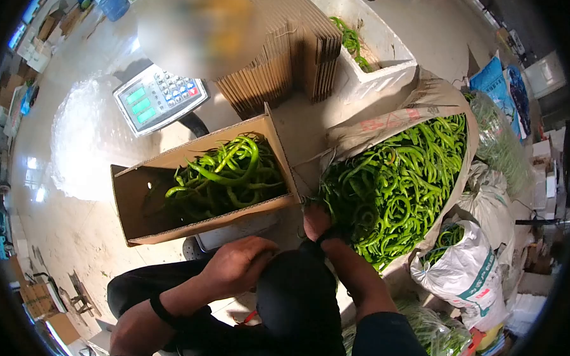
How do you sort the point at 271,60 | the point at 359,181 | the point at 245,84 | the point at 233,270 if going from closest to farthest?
the point at 233,270
the point at 271,60
the point at 245,84
the point at 359,181

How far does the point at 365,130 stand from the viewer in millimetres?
630

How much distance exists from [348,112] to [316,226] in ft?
1.57

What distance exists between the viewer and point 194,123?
608 millimetres

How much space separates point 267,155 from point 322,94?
34.9 cm

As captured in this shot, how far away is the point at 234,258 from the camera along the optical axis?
0.25 m

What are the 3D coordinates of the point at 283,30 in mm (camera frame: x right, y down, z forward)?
(-3, -319, 334)

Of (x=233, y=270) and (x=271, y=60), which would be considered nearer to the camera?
(x=233, y=270)

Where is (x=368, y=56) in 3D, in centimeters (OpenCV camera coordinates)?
(42.2, -59.8, 76.7)

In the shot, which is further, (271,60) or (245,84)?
(245,84)

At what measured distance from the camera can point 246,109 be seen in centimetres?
63.0

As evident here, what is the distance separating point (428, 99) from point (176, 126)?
40.65 inches

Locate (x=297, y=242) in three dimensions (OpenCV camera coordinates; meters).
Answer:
(0.044, 0.236, 0.687)

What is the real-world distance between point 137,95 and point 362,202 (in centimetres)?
70.6

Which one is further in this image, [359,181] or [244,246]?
[359,181]

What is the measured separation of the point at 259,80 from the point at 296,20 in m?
0.20

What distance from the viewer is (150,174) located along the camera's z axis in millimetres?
437

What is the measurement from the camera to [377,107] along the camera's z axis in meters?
0.76

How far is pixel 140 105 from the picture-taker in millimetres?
356

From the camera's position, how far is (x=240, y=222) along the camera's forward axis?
607 millimetres

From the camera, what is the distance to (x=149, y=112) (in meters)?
0.38

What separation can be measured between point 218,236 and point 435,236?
0.90m

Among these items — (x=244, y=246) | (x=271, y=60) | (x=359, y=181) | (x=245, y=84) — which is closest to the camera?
(x=244, y=246)
